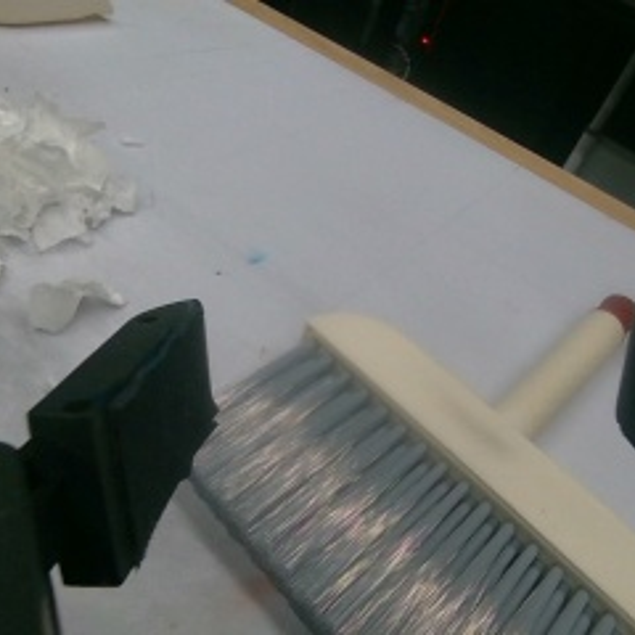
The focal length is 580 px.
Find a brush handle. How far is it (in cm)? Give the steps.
Pixel: (591, 342)
Opposite edges: (555, 346), (585, 376)
Span in the image = sqrt((585 - 555)^2 + (376 - 346)^2) = 42 px
Actual span: about 2.0 cm
Depth = focal length * actual span / span in the image = 580 * 2.0 / 42 = 27.6 cm
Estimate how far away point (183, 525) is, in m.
0.173
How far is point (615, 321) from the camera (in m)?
0.311
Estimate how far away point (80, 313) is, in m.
0.218
